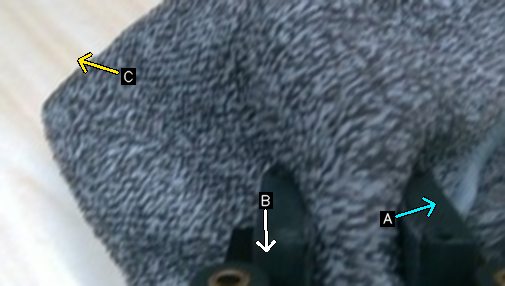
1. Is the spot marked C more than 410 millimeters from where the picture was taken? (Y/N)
N
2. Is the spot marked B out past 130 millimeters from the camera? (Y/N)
N
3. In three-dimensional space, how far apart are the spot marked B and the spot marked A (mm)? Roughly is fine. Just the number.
29
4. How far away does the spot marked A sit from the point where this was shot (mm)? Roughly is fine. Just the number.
80
